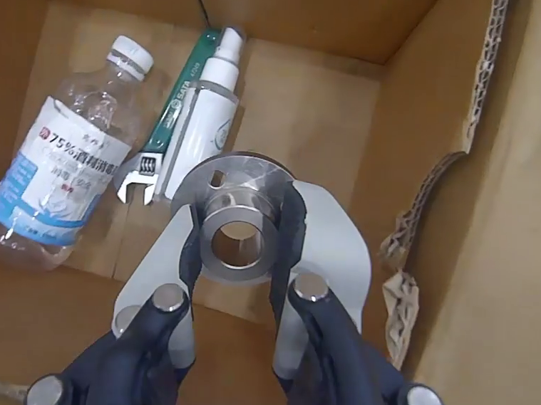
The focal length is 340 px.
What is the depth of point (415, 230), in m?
0.145
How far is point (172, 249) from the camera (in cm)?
10.5
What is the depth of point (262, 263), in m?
0.134
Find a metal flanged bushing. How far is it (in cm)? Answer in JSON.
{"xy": [234, 193], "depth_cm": 12.7}
